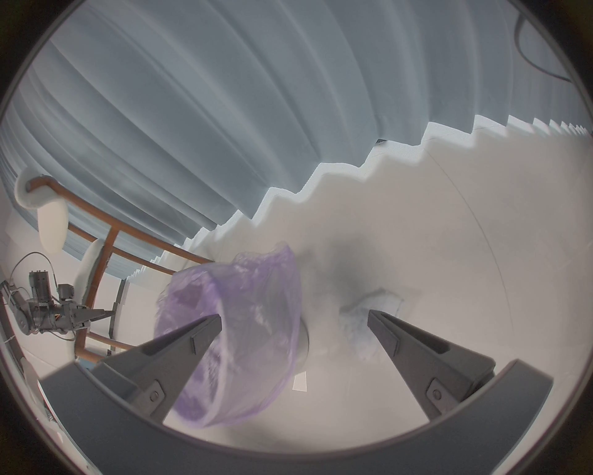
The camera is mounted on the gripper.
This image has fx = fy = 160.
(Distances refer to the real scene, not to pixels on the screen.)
### Tell me the distance between the point at x=272, y=113 and the point at x=432, y=219.
About 45.7 cm.

### What distance separates the point at x=350, y=305 from the camera?
Maybe 30.8 cm.

### Estimate the extra distance from the camera to the point at x=258, y=155 compared with the point at x=432, y=219.
13.5 cm behind.

